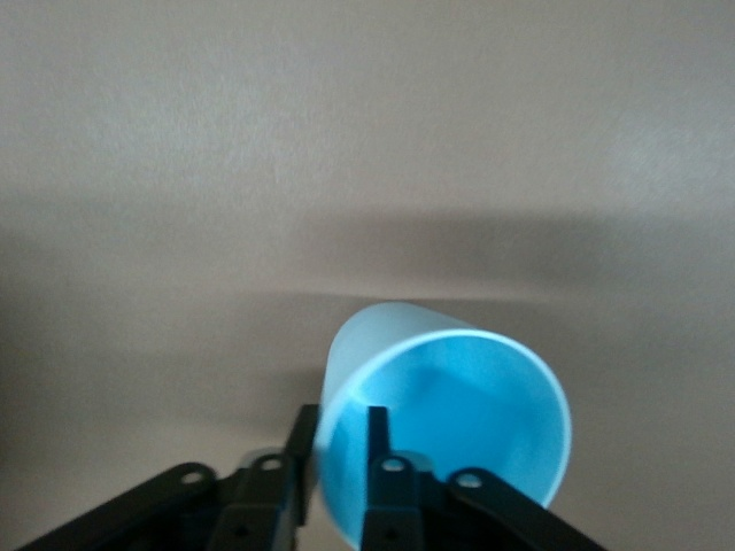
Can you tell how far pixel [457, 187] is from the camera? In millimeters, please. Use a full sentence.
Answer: The z-distance from the camera to pixel [457, 187] is 197 millimetres.
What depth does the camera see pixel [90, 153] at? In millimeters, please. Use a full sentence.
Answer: The estimated depth of pixel [90, 153] from the camera is 198 millimetres.
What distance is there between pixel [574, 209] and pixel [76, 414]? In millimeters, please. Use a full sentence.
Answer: The distance from pixel [574, 209] to pixel [76, 414] is 261 millimetres.
